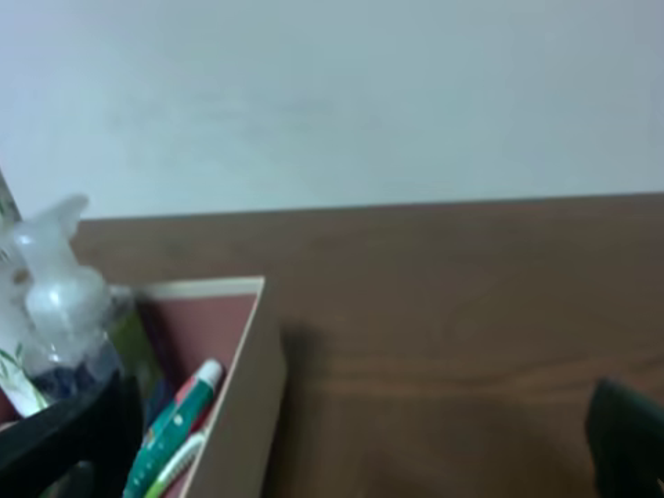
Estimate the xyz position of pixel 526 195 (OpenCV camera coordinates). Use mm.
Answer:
(259, -71, 579)

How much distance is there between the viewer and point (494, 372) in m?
0.33

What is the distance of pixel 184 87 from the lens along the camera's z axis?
0.58 meters

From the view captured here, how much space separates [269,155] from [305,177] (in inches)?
2.21

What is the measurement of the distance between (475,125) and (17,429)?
554mm

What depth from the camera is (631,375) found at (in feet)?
1.01

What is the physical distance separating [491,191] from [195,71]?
0.41 metres

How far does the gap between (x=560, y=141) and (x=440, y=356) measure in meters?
0.35

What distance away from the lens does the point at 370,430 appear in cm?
30.4

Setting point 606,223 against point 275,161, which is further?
point 275,161

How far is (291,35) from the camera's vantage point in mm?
530

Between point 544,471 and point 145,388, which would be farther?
point 145,388

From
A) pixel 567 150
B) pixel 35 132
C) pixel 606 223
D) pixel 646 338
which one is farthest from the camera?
pixel 35 132

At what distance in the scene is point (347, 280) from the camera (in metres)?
0.47

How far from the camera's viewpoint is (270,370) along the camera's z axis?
12.44 inches

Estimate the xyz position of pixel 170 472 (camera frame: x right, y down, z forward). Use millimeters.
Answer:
(-100, 140, 287)

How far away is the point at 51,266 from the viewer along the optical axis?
25.7 cm

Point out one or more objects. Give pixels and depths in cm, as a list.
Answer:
- box (246, 374): 27.2 cm
- bottle (61, 299): 26.0 cm
- toothpaste (174, 423): 30.9 cm
